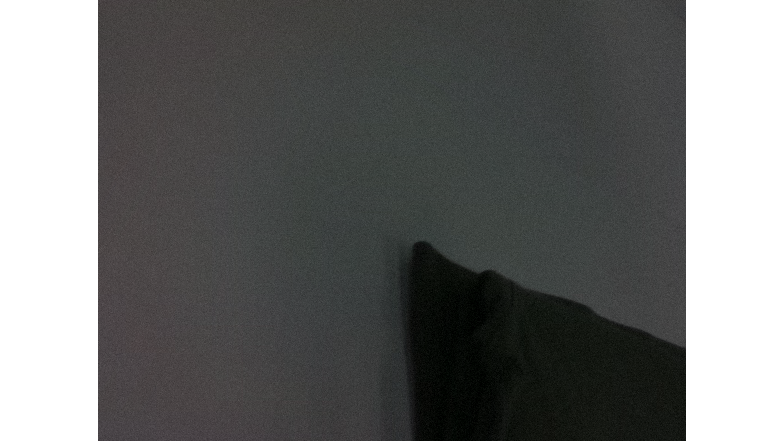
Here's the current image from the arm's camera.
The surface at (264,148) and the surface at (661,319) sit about 31.8 cm from each other.
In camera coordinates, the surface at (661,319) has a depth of 41.5 cm.
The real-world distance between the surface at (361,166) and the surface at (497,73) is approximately 20.9 cm.
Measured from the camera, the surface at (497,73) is 45.7 cm away.
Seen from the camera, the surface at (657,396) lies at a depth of 34.9 cm.
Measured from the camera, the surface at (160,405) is 18.3 cm away.
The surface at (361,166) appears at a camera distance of 30.0 cm.
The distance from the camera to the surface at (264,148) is 26.5 cm.
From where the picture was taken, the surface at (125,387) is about 17.9 cm away.
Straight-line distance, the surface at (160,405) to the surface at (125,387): 1.3 cm.
